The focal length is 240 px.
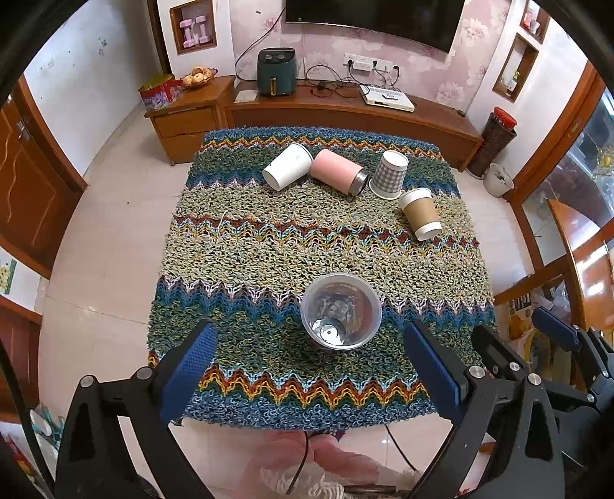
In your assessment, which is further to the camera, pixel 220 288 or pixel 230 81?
pixel 230 81

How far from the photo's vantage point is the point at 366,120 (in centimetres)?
119.6

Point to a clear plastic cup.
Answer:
(340,317)

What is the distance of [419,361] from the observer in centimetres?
9.2

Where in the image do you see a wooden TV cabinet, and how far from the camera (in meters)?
(345, 111), 1.156 meters

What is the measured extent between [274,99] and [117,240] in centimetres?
126.6

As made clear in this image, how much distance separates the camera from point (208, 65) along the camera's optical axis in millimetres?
1038

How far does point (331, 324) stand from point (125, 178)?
72.42 inches

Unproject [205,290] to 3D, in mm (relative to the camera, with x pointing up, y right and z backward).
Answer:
(-56, -170, -362)

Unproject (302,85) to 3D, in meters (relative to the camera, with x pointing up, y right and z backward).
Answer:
(1.110, -0.037, -1.236)

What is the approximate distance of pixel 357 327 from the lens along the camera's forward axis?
0.29 metres

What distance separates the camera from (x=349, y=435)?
78.4 cm

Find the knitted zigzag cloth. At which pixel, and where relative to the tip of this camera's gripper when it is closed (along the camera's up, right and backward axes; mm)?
[269,250], offset (46, -66, -267)

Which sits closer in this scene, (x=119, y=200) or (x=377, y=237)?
(x=377, y=237)

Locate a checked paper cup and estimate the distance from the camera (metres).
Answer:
(390, 175), 0.408 metres

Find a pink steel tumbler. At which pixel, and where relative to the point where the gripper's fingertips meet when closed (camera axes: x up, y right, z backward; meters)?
(338,172), offset (0.190, 0.055, -0.283)

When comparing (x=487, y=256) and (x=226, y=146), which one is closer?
(x=226, y=146)

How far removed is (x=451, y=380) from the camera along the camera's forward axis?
6.5cm

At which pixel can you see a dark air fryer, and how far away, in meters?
(276,71), 0.986 meters

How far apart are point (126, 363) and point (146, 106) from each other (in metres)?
1.38

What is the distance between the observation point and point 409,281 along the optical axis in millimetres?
383

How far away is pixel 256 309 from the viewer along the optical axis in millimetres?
354

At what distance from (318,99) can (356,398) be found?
1.40 m
